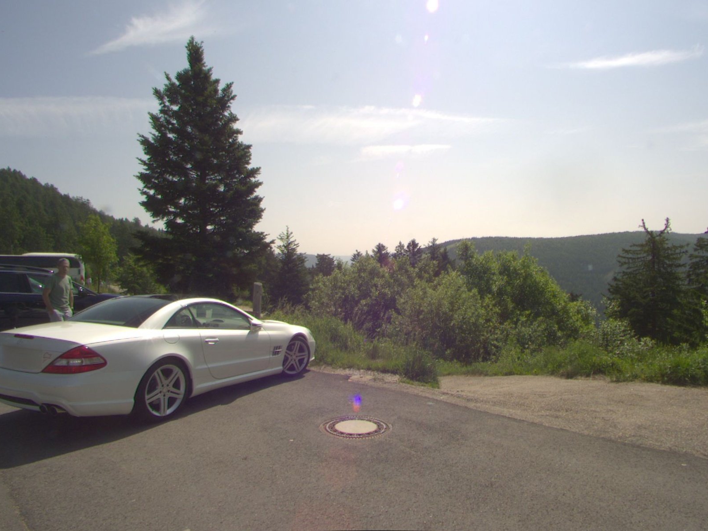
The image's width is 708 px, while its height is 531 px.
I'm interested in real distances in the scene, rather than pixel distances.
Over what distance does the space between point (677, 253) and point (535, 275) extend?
4740 centimetres

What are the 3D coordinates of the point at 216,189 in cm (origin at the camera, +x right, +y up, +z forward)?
(-564, 302, 1822)

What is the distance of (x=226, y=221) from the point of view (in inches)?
751

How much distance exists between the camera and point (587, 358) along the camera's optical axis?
7.84 meters

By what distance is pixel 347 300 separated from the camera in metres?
27.0

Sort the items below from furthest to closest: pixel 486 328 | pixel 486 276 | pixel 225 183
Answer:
pixel 225 183 → pixel 486 276 → pixel 486 328

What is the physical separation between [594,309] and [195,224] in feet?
55.7

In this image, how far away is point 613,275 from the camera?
53.5 m

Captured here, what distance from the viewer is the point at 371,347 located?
9261 millimetres

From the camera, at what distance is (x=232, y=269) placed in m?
19.3

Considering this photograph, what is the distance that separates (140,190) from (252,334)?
47.2ft

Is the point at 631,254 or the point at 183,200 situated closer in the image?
the point at 183,200

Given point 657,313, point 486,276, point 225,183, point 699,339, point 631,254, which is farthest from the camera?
point 631,254

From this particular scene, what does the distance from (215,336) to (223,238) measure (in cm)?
1392

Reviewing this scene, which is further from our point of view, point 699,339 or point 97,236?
point 699,339

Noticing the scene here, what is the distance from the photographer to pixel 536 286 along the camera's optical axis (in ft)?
52.8

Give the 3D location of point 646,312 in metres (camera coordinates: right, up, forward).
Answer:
(33.24, -5.14, 47.83)

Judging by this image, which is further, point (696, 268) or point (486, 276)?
point (696, 268)

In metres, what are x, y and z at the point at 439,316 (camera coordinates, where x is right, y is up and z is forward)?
(2.89, -1.66, 14.47)

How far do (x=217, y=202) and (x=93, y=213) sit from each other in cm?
924

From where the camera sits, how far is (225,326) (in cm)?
648

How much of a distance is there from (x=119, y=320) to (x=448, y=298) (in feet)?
37.4

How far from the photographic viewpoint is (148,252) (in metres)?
19.1
